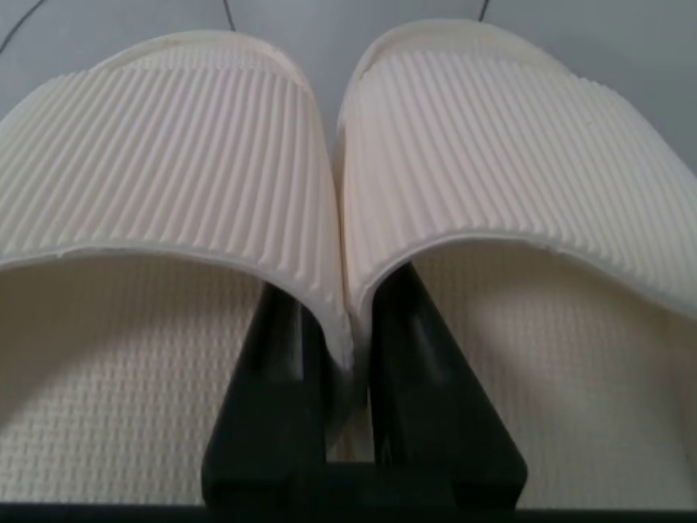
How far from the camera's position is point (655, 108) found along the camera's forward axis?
323 mm

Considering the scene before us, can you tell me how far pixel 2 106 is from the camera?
2.356 ft

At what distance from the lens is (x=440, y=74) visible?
13.2 cm

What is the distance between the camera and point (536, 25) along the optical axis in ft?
1.141

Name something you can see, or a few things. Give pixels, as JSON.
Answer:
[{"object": "white slippers", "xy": [176, 189]}]
